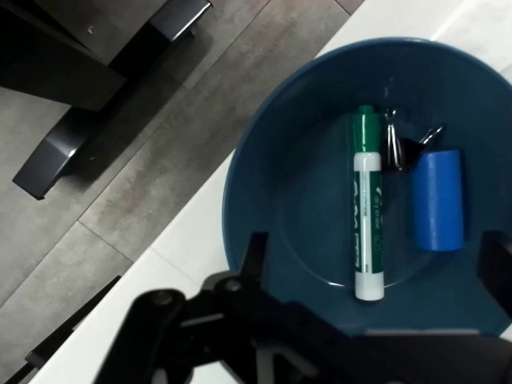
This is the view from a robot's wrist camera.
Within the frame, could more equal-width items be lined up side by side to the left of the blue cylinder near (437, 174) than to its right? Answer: yes
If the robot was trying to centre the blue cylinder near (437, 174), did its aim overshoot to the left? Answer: yes
